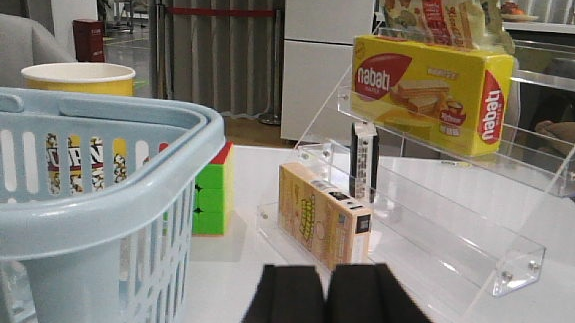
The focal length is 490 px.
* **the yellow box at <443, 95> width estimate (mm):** 90
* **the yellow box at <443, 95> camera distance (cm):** 46
